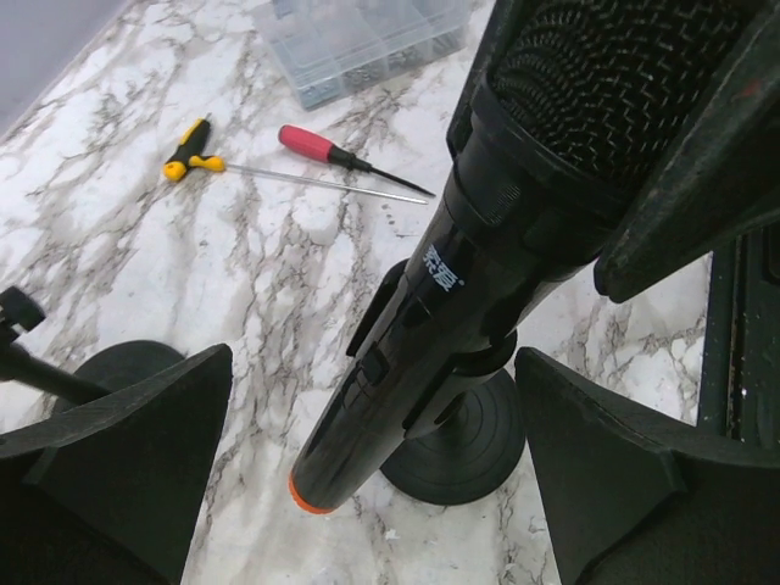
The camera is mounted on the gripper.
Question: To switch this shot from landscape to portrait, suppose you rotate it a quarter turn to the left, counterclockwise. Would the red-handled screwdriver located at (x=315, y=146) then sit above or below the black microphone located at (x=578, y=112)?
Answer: below

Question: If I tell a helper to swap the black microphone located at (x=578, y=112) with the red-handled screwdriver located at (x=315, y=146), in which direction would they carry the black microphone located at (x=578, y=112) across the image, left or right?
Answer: left

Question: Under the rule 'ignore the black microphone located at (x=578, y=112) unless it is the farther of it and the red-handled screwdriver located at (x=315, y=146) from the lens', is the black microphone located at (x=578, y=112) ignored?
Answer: yes

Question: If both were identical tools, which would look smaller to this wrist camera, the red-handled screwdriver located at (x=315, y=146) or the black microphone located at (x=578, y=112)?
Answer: the red-handled screwdriver

